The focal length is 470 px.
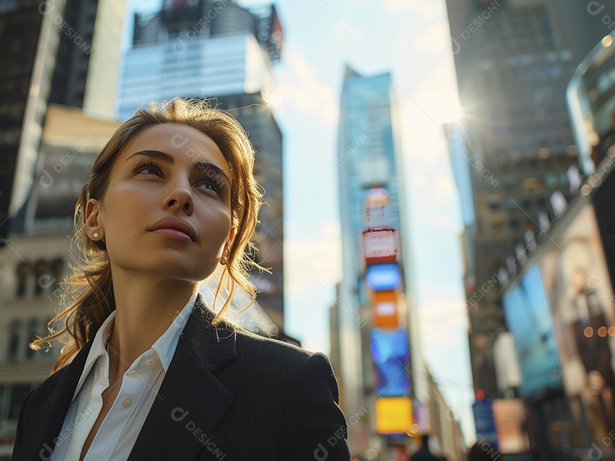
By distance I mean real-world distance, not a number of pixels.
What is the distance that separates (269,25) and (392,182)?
114ft

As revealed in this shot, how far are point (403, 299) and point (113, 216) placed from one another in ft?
115

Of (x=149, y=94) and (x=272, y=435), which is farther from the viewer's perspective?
(x=149, y=94)

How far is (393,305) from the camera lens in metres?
26.8

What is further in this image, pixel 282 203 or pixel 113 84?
pixel 282 203

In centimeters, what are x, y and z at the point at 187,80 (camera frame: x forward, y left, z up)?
(3923, 1013, 1266)

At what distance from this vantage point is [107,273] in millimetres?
1714

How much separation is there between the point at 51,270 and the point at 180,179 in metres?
25.1

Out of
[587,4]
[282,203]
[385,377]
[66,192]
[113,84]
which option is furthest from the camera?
[282,203]

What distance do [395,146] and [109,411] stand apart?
81.9 m

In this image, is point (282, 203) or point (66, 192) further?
point (282, 203)

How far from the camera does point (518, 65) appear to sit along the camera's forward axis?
4739cm

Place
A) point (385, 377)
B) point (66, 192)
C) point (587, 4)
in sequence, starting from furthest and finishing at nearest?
1. point (385, 377)
2. point (66, 192)
3. point (587, 4)

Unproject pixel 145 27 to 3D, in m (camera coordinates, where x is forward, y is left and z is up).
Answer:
(47.50, 16.65, 20.85)

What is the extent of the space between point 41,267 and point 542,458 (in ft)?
108

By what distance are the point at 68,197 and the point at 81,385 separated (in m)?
24.5

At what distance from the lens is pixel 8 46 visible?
108ft

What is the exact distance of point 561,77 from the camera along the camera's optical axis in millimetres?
41153

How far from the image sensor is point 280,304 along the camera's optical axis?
149ft

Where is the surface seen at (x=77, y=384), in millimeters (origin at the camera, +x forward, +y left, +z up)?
(1485, 750, -501)

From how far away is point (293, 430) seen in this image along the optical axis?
1.14 m

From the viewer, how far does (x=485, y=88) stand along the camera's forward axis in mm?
46707

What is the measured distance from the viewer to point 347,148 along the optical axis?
8020 cm
